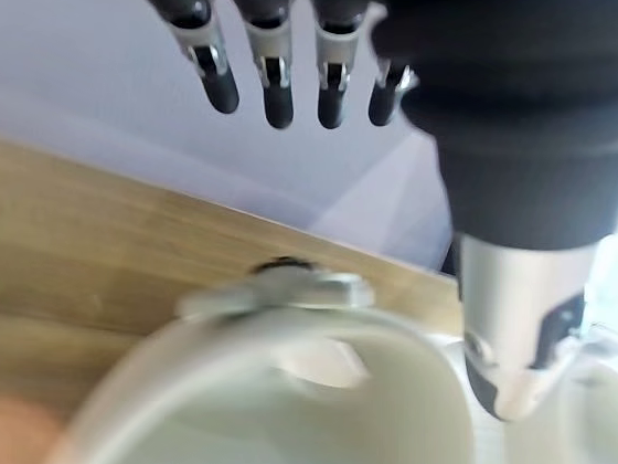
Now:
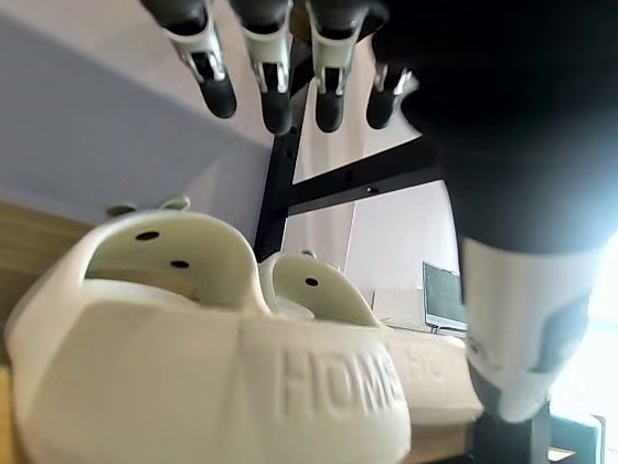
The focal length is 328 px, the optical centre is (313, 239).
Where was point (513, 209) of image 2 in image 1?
on the gripper
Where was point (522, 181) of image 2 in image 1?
on the gripper
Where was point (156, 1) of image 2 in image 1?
on the gripper
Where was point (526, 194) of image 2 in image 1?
on the gripper
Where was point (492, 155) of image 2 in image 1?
on the gripper
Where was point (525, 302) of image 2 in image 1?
moved
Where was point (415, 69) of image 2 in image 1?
on the gripper
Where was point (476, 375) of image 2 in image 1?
on the gripper
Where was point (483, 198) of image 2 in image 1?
on the gripper
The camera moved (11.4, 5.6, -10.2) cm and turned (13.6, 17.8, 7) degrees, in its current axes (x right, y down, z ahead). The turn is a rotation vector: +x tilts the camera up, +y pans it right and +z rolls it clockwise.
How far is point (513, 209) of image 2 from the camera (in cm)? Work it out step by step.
Match in image 1: it moves with the camera, so can't triangulate
Estimated depth: about 6.0 cm
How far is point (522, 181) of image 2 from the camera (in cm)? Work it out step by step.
Match in image 1: it moves with the camera, so can't triangulate
Estimated depth: about 5.7 cm
